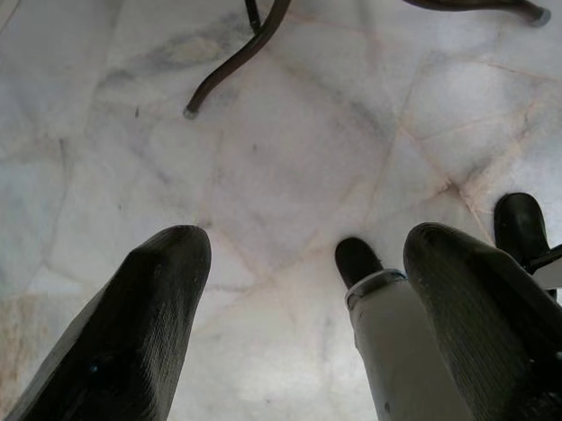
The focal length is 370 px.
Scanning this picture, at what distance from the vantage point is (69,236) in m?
0.79

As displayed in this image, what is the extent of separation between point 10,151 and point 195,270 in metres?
0.98

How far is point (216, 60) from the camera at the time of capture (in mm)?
712

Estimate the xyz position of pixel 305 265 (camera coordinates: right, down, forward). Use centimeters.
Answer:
(4.5, 10.0, 66.3)

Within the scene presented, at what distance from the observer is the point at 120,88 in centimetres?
77.5

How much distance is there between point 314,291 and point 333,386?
0.17m

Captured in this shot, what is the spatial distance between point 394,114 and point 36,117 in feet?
2.59

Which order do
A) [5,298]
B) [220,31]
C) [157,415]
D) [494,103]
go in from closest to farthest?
[157,415] < [494,103] < [220,31] < [5,298]

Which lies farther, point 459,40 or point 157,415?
point 459,40

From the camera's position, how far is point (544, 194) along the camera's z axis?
0.59 metres

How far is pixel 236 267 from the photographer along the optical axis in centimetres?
68.9

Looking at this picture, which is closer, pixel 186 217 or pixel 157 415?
pixel 157 415

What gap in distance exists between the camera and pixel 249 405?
68.4 cm

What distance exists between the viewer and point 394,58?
0.65m

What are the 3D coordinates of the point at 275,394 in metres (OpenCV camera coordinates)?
(-0.011, 0.340, 0.673)

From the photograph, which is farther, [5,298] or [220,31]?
[5,298]

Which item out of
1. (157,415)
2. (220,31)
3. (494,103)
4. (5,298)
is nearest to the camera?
(157,415)

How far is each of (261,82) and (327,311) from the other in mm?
441

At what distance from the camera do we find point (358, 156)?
0.65 metres

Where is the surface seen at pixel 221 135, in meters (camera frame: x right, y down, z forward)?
(-0.115, -0.144, 0.703)

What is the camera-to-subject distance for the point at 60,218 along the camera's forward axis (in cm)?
80.1

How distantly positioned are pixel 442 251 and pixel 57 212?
0.90 meters

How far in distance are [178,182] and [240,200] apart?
5.26 inches
